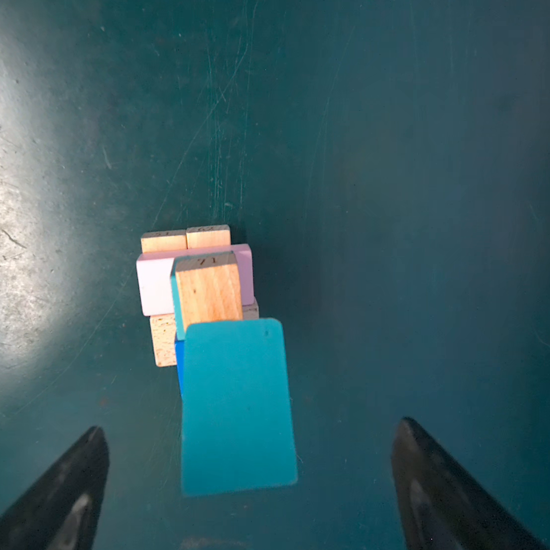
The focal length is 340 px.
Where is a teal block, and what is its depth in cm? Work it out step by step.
Location: (240, 454)
Edges: (182, 410), (289, 403)
Size in pixels = √((289 - 182)² + (410 - 403)²) = 107 px
Actual size ≈ 3.4 cm
Depth = focal length · actual size / size in pixels = 340 · 3.4 / 107 = 10.8 cm
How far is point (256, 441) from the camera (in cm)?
10.3
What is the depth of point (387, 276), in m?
0.222
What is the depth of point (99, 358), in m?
0.214
